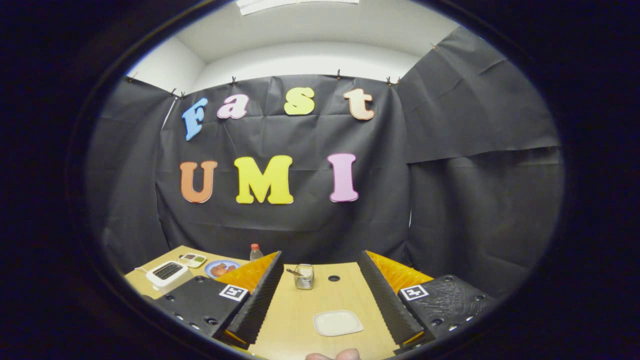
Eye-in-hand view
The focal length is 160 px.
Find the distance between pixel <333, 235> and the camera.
35.8 inches
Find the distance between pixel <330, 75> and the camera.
35.5 inches
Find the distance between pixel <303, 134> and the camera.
36.1 inches
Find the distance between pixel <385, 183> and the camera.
35.9 inches
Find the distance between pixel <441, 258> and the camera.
21.9 inches
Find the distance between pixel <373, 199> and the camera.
36.5 inches
